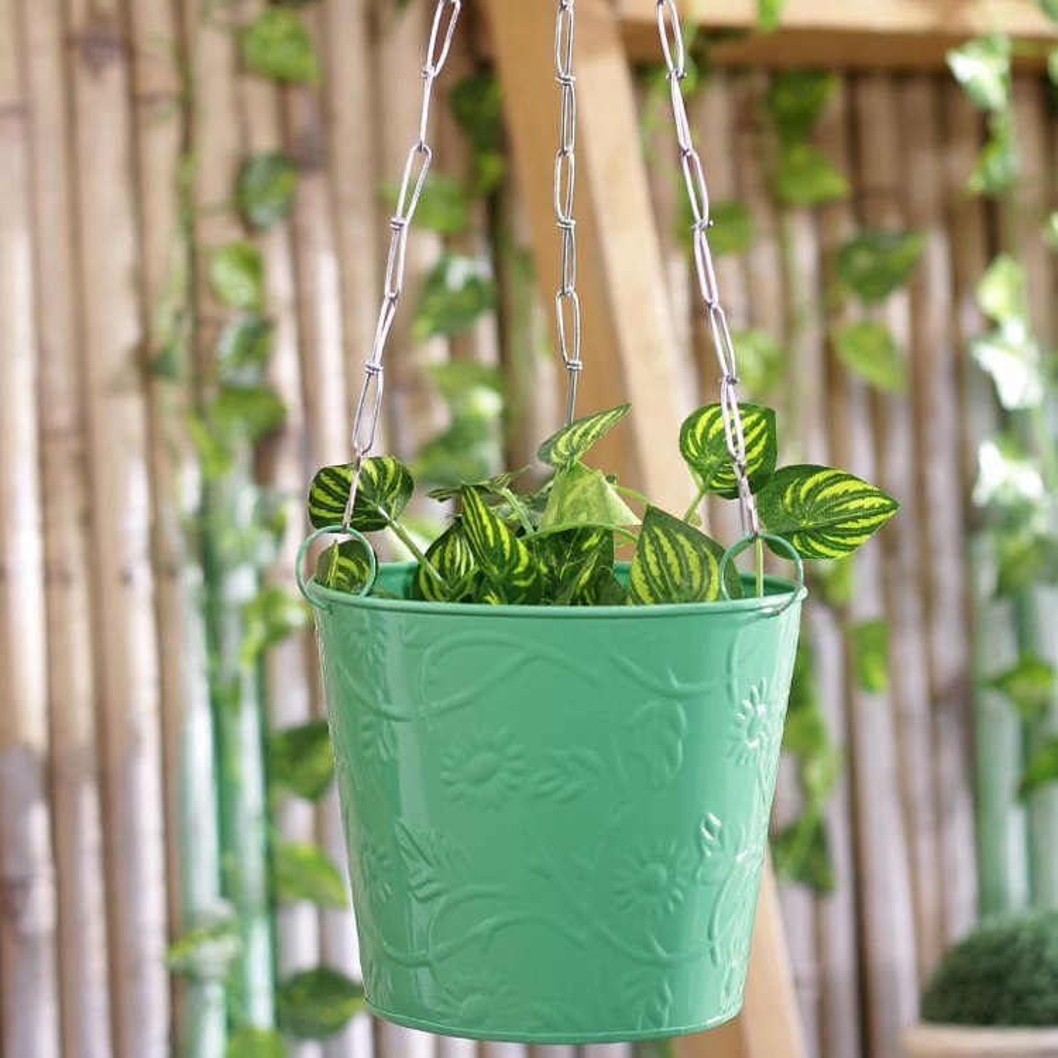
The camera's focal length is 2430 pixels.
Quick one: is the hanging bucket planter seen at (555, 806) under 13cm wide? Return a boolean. False
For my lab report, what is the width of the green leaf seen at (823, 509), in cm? 3.8cm
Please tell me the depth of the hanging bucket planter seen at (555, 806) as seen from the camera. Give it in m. 0.945m
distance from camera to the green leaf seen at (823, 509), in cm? 101.1cm
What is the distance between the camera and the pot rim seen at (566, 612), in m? 0.932m
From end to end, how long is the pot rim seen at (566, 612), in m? 0.190m
